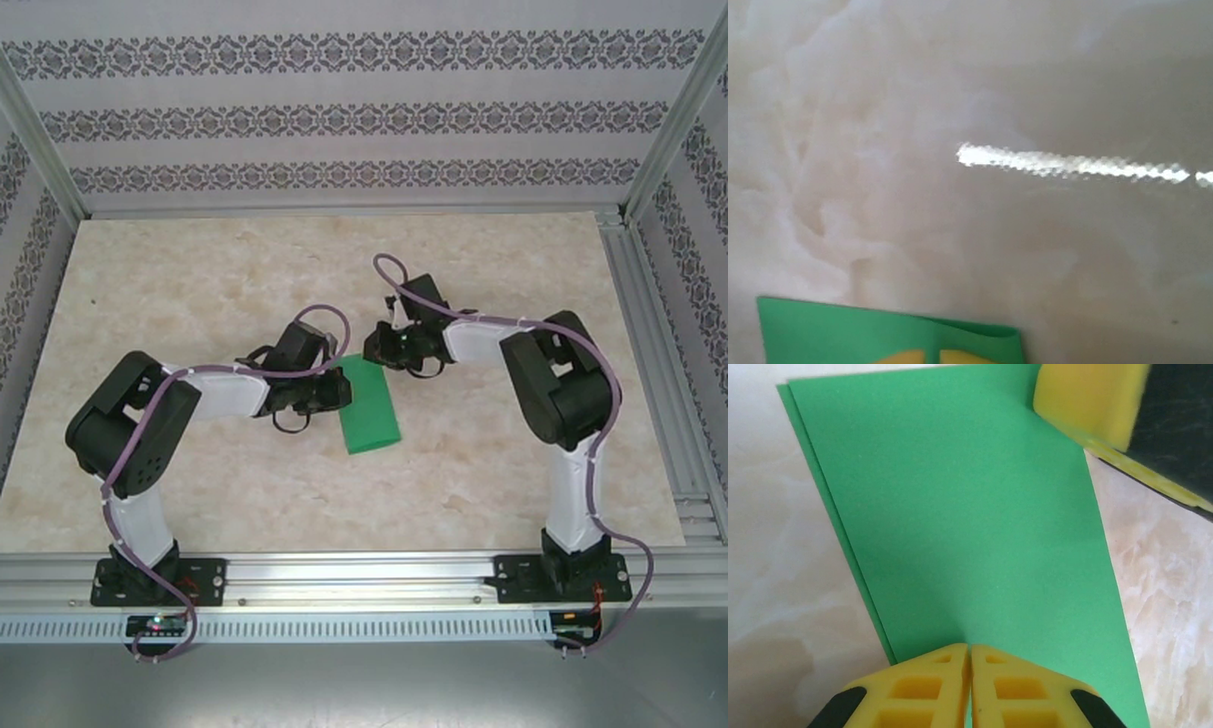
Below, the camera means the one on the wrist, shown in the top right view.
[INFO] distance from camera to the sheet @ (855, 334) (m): 0.106
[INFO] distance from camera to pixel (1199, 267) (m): 0.065
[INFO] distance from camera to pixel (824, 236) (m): 0.110
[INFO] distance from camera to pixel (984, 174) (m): 0.083
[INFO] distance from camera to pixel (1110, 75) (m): 0.070
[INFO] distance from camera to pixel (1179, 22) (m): 0.065
